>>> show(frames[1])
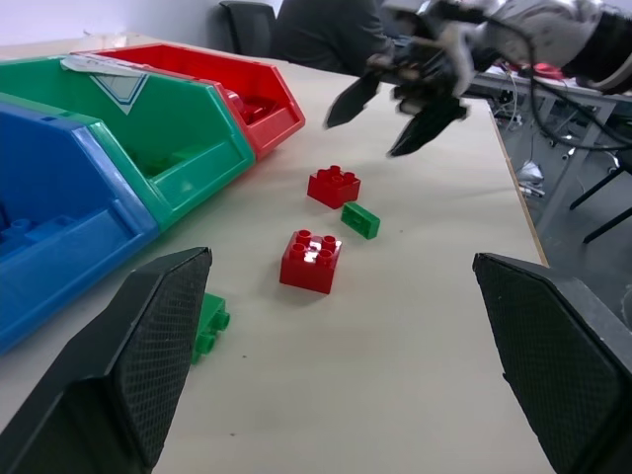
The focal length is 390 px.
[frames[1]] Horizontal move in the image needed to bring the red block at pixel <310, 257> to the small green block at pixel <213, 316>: left.
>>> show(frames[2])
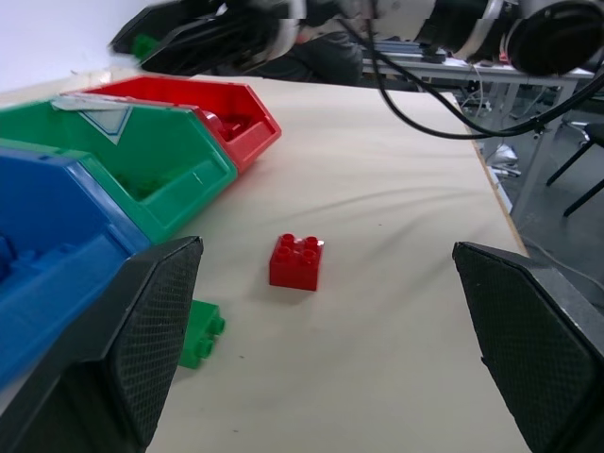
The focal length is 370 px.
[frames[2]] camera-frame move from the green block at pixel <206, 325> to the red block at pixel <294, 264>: 43 millimeters to the right, 26 millimeters up and 41 millimeters forward
